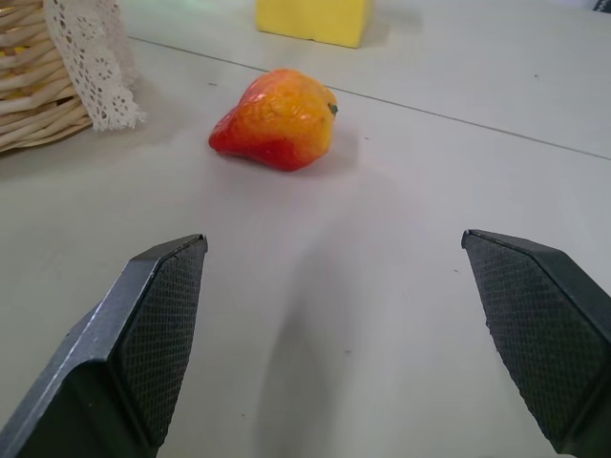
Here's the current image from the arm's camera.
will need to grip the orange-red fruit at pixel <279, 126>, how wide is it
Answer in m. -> 0.049 metres wide.
